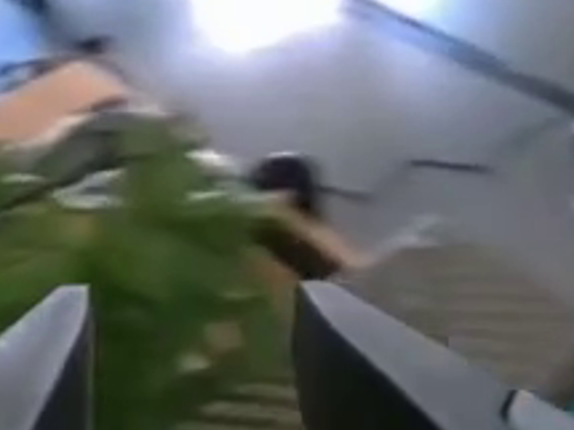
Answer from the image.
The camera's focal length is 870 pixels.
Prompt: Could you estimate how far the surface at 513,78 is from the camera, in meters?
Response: About 2.220 m

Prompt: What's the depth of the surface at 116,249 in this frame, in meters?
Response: About 0.341 m

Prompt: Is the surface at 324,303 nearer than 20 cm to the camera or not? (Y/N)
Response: Y

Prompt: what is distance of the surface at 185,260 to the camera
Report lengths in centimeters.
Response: About 35.8 cm

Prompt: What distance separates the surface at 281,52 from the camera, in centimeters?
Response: About 241.3 cm

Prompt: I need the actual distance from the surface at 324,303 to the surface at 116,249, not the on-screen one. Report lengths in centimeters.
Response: About 25.2 cm

